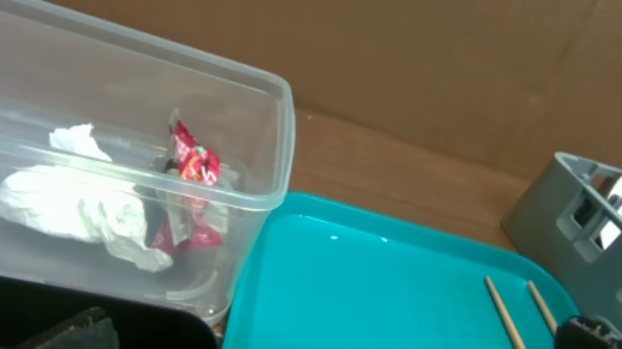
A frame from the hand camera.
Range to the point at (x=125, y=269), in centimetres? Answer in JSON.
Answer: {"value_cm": 28.9}
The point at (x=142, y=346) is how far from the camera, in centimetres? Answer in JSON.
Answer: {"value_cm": 24.3}
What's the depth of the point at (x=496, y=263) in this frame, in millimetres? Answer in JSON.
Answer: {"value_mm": 436}
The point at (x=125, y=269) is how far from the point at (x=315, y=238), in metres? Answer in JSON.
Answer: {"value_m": 0.155}
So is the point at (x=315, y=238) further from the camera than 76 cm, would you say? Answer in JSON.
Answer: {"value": false}
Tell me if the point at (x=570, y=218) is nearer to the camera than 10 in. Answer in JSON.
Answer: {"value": false}
